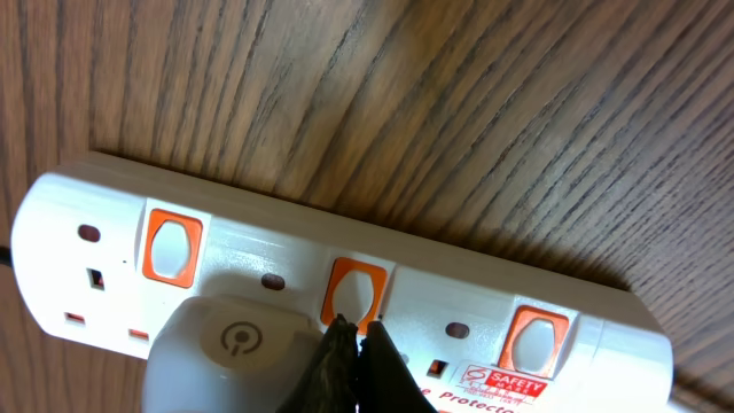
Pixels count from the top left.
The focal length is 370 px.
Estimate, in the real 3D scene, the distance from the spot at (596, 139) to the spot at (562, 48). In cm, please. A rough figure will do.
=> 3 centimeters
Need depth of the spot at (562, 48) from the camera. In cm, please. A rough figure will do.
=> 9 centimeters
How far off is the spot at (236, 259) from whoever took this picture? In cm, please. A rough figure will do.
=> 11 centimeters
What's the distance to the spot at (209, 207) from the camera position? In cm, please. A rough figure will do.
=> 11 centimeters
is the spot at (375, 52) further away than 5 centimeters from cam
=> yes
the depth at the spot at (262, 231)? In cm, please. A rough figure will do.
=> 10 centimeters
